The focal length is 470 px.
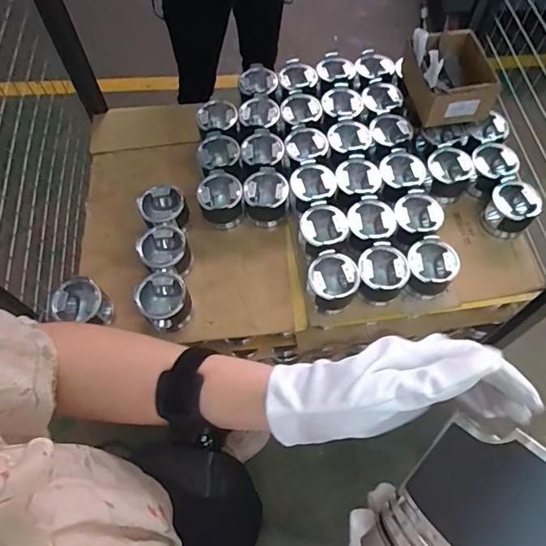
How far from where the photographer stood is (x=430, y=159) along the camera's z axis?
3.415 feet

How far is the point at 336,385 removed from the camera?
0.285m

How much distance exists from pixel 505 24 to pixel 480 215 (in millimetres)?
439

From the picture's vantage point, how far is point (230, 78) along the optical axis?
2.035m

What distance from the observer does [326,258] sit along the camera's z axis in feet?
3.054

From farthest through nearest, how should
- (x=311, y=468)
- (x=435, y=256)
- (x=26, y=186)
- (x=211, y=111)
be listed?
1. (x=311, y=468)
2. (x=211, y=111)
3. (x=435, y=256)
4. (x=26, y=186)

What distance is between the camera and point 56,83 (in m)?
1.059

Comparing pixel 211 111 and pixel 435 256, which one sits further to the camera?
pixel 211 111

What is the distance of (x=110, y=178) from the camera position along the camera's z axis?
3.863ft

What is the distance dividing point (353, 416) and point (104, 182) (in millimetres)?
1065

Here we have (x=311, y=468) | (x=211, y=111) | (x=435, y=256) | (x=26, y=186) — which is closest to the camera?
(x=26, y=186)

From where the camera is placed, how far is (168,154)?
3.942 ft

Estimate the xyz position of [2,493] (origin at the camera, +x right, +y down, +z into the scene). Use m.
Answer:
(-0.110, 0.089, 0.189)

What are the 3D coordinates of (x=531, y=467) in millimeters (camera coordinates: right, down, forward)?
(124, 93, 224)

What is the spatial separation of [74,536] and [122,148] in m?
1.100

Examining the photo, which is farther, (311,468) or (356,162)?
(311,468)

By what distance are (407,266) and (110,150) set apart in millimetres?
797

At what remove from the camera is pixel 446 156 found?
104.8cm

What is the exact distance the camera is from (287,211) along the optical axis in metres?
1.031

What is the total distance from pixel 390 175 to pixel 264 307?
1.332ft

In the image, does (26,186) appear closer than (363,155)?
Yes

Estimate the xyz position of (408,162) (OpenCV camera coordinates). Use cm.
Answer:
(30.3, -24.7, 103.8)

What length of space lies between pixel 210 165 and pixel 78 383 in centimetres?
75.5
